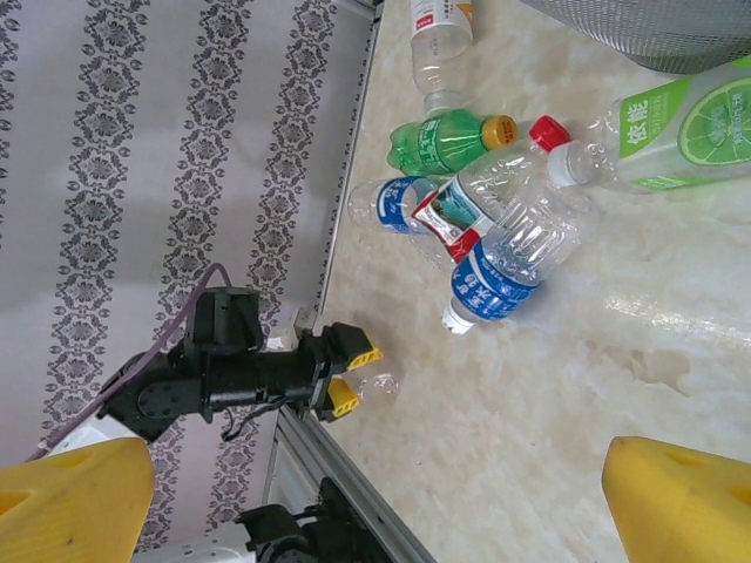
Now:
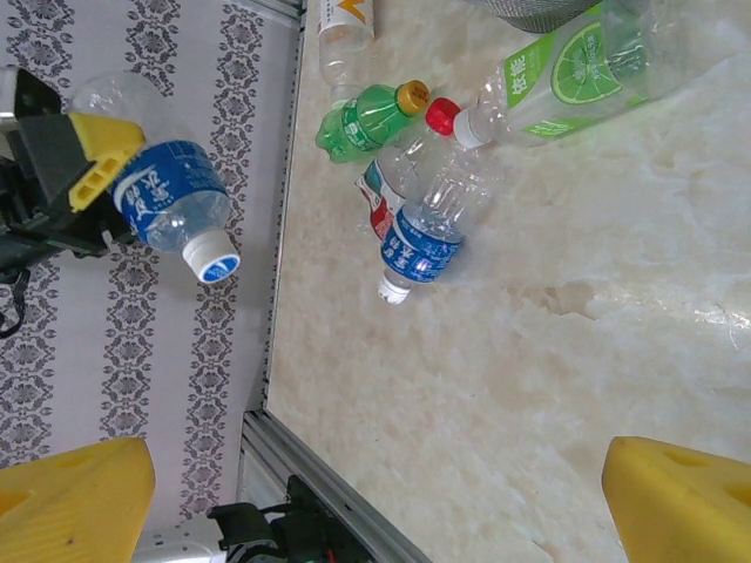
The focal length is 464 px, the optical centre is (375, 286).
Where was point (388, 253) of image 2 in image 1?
[462, 290]
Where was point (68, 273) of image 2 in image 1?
[125, 255]
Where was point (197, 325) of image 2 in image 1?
hidden
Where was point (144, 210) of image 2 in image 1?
moved
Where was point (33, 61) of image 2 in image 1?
[108, 42]
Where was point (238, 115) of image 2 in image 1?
[303, 106]
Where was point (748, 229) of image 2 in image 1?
out of view
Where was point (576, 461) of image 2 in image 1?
hidden
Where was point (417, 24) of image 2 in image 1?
[510, 35]
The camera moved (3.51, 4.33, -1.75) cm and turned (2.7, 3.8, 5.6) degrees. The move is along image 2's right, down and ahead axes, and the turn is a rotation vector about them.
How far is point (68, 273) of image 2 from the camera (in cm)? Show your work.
In image 1: (125, 255)
Lens distortion: small
Corrected for the turn = (125, 255) rotated by (-2.7, -3.8, -5.6) degrees = (83, 303)
Parallax in y = 303 - 273 = 30 px
Pixels from centre = 303 - 286 = 17 px
Depth = (focal length × move down - pixels from centre × move ahead) / parallax = (464 × 4.33 - 17 × (-1.75)) / 30 = (2009.12 - (-29.75)) / 30 = 2038.87 / 30 = 68.0 cm
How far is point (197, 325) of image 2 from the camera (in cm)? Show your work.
In image 1: hidden, so can't triangulate
Depth ≈ 79.5 cm
